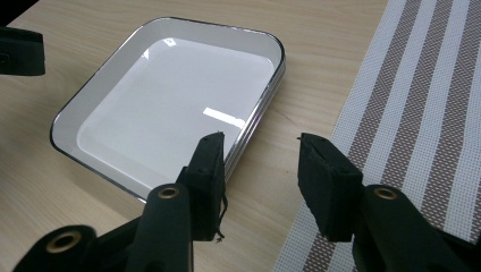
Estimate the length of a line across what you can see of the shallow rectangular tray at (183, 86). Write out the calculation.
Actual size: about 15.1 cm
Edges: (120, 185), (212, 24)
Size in the image = sqrt((212 - 120)^2 + (185 - 24)^2) = 185 px
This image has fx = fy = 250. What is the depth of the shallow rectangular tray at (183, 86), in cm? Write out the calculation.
Distance from the camera = focal length * actual size / size in the image = 250 * 15.1 / 185 = 20.4 cm
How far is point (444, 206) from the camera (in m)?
0.134
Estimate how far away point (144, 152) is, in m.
0.193
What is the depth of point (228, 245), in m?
0.149
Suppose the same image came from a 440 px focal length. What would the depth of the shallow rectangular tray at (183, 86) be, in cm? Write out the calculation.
Distance from the camera = focal length * actual size / size in the image = 440 * 15.1 / 185 = 35.9 cm
